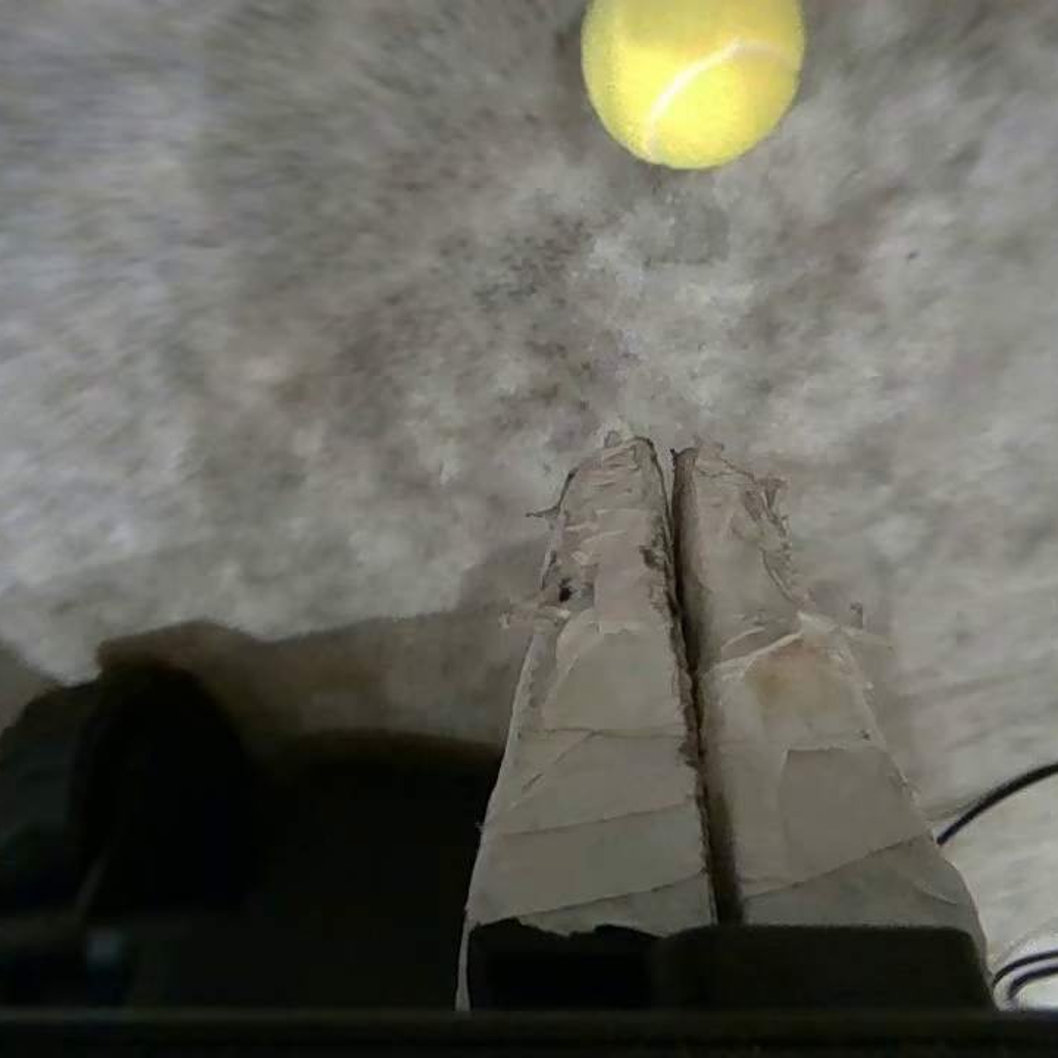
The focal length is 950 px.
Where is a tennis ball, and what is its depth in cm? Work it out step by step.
Position in the image: (688, 60)
Endpoints: (587, 84), (795, 84)
Size in pixels = 795 - 587 = 208 px
Physical size ~ 6.1 cm
Distance = focal length * physical size / size in pixels = 950 * 6.1 / 208 = 27.9 cm
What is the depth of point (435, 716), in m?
0.527
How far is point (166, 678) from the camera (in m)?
0.492
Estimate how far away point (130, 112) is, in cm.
32.7
